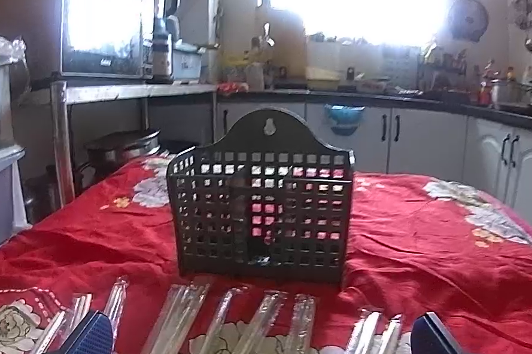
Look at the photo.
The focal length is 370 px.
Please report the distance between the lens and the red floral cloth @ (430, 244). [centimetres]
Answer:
41.7 centimetres
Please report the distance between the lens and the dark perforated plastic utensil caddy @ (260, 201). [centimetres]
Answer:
34.6 centimetres
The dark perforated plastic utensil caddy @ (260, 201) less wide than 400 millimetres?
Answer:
yes
